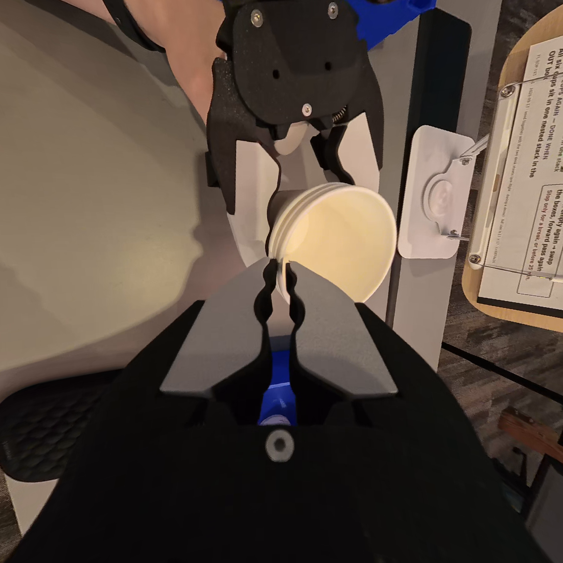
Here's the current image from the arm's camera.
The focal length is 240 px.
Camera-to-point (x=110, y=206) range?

271 mm

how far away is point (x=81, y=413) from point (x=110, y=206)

249 mm

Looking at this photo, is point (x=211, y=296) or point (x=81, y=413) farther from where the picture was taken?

Point (x=81, y=413)

